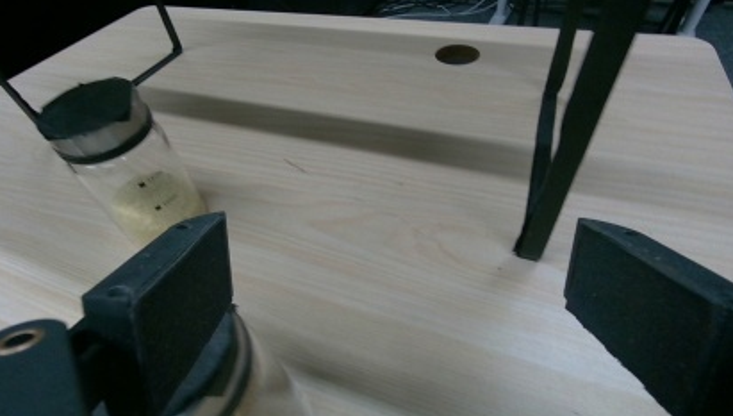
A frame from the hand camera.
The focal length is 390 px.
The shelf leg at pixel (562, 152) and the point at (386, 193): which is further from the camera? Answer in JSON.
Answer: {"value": "point at (386, 193)"}
